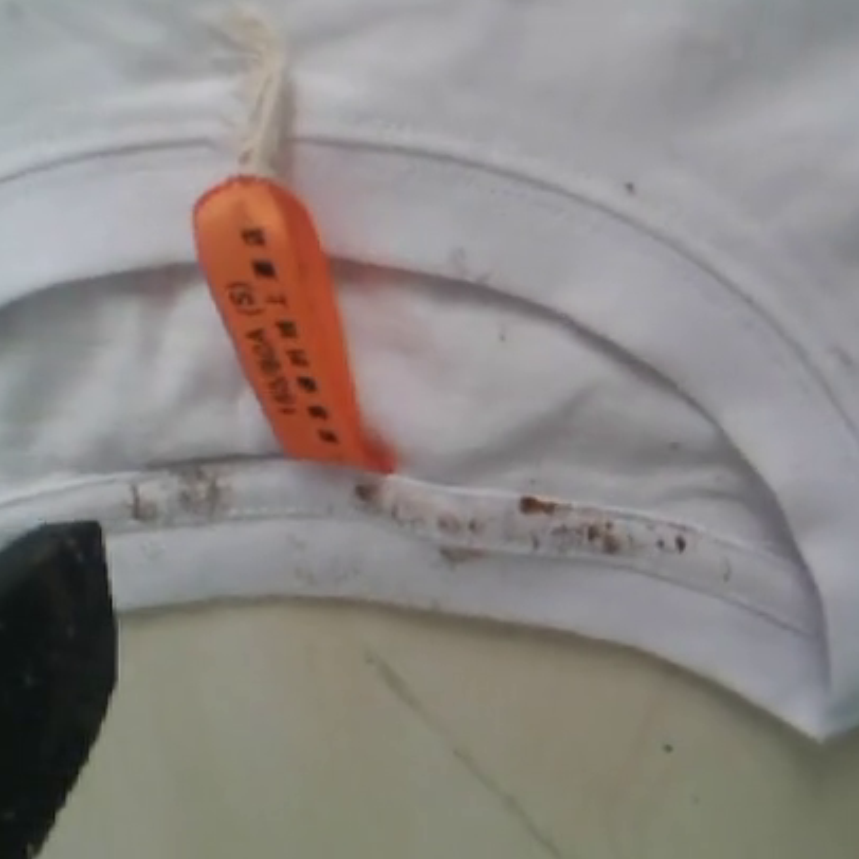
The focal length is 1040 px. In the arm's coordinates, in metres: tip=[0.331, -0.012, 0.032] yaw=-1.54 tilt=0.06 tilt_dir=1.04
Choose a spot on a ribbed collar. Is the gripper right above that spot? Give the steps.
Ribbed collar: pixel (544, 561)
Where the gripper would land: (540, 436)
Gap right in the picture ≈ 0.001 m
Gap up in the picture ≈ -0.022 m
Picture right, in the arm's axes = (cos(yaw), sin(yaw)) = (cos(-1.54), sin(-1.54)) = (0.031, -1.000)
Picture up, in the arm's axes = (-sin(yaw), cos(yaw)) = (1.000, 0.031)
Move = gap right · picture right + gap up · picture up = 0.001 · (0.031, -1.000) + (-0.022) · (1.000, 0.031) = (-0.022, -0.002) m
Target = tip + move = (0.331, -0.012) + (-0.022, -0.002) = (0.309, -0.014) m
Distance to move = √((-0.022)² + (-0.002)²) = 0.022 m
Lined up (within 0.02 m)? 0.022 ≥ 0.02, so no
